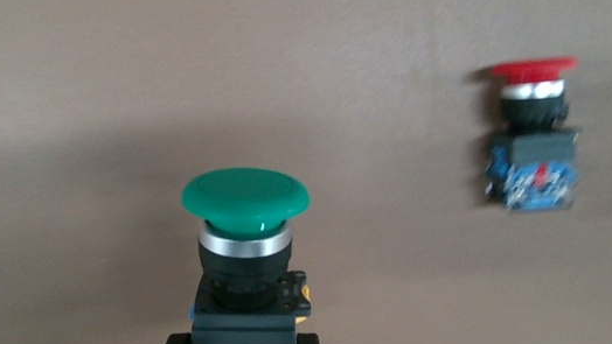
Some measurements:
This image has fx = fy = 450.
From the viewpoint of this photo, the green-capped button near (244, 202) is 0.132 m away.
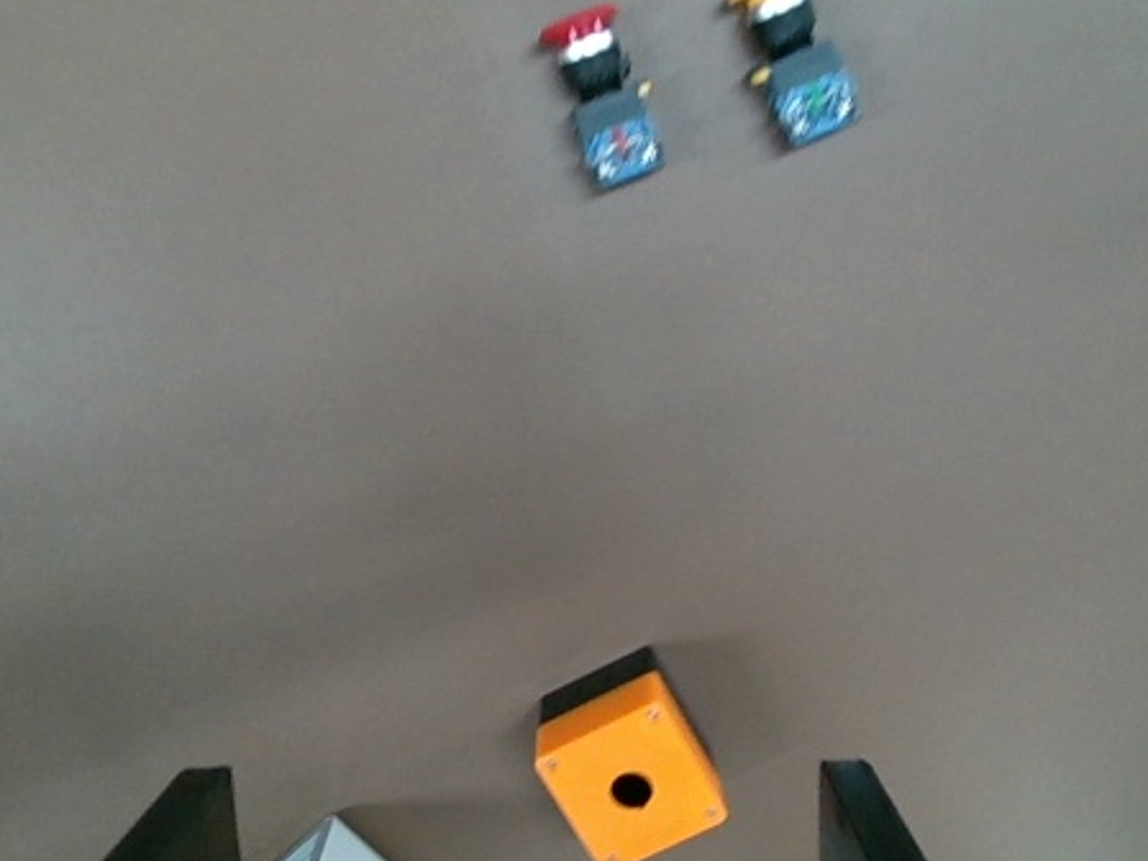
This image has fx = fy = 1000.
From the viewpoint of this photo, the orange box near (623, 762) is 0.499 m away.
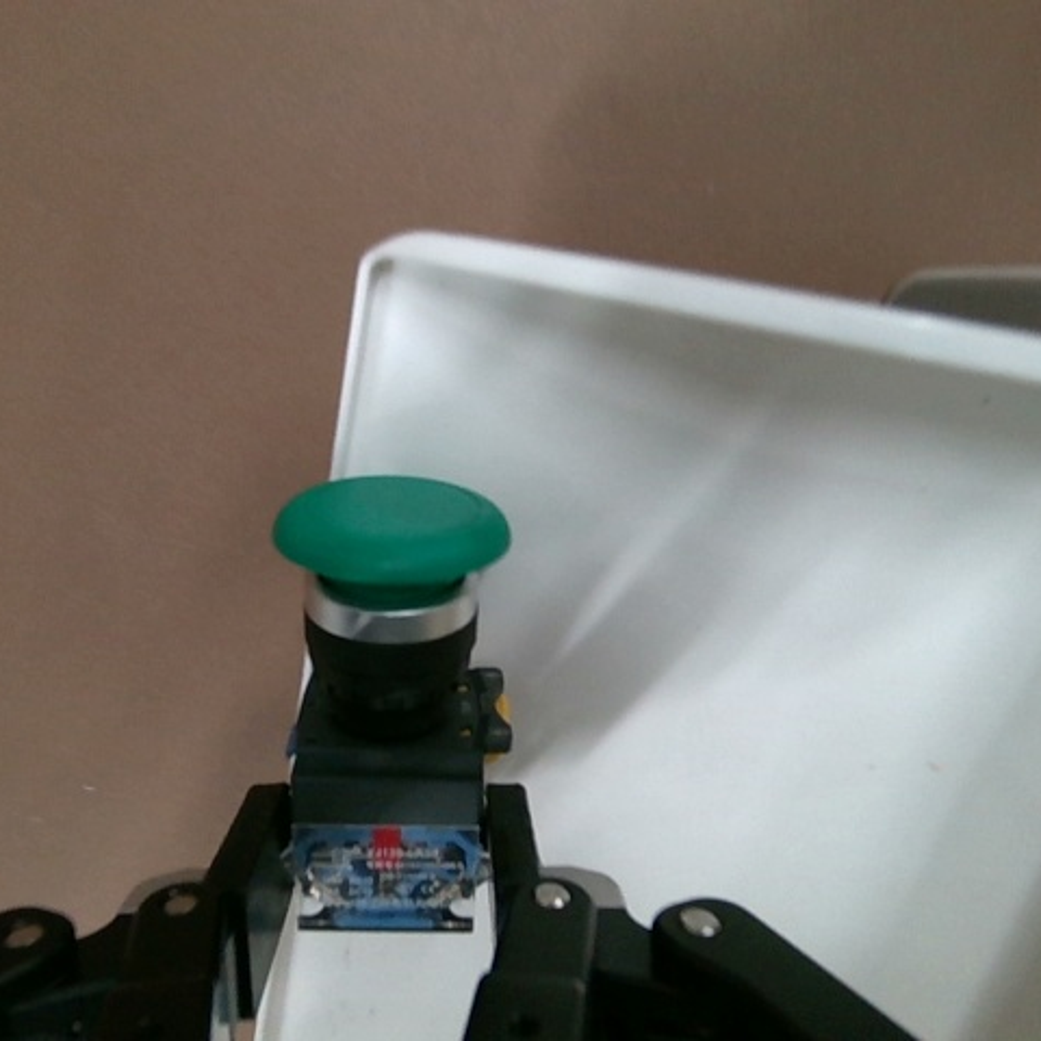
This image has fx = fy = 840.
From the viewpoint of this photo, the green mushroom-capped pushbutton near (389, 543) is 0.130 m away.
